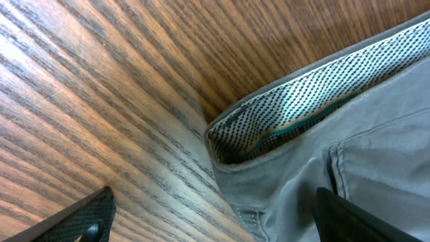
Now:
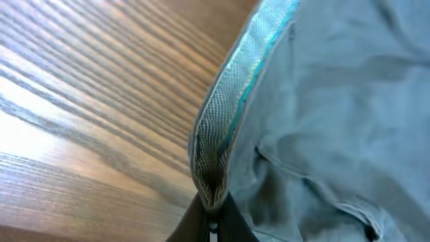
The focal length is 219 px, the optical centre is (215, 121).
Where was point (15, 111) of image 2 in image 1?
out of view
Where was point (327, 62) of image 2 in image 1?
[409, 190]
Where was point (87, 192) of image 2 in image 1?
out of view
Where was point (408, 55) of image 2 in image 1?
out of view
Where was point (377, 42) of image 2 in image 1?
out of view
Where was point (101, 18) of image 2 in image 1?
[32, 31]
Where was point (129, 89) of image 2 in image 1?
[74, 171]
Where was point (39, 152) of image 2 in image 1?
out of view
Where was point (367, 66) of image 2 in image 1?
out of view
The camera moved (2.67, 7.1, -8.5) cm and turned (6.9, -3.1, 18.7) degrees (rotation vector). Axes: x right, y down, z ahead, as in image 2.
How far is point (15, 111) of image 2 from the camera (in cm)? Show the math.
Same point in image 1: out of view, so can't triangulate
Depth ≈ 15.1 cm
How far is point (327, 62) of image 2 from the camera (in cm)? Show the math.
Same point in image 1: (409, 190)
Lens distortion: small
Corrected for the turn = (409, 190) rotated by (-6.9, 3.1, -18.7) degrees = (455, 149)
Parallax in x = 455 - 327 = 128 px
Pixels from centre = 455 - 215 = 240 px
Depth = (focal length · move right - pixels from centre · move ahead) / parallax = (219 · 2.67 - 240 · (-8.5)) / 128 = (584.73 - (-2040)) / 128 = 2624.73 / 128 = 20.5 cm
